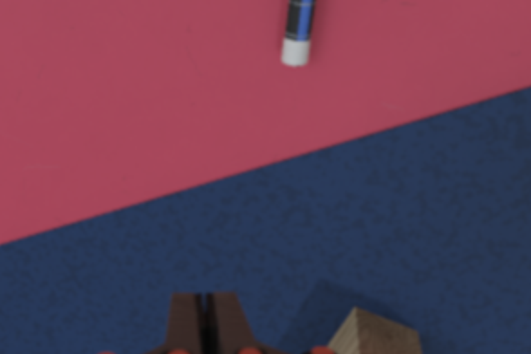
1. If I want the jaws centered on the battery seen at (302, 4) vertically in the wrist view, how far up or down do I go? Report lengths in centimeters.
7.2 cm up
2. For this frame, decide whether the end effector is aligned with pixel (454, 145) to within 5 cm.
no
3. Measure the gap from the fingertips to pixel (194, 235). Report lengths in centimeters.
roughly 16.2 cm
4. How far from the camera would you say the battery seen at (302, 4) is? Report lengths in centimeters.
roughly 25.2 cm
5. Exercise: find the lateral displacement from the fingertips to the battery seen at (302, 4). Report lengths in centimeters.
4.5 cm to the right
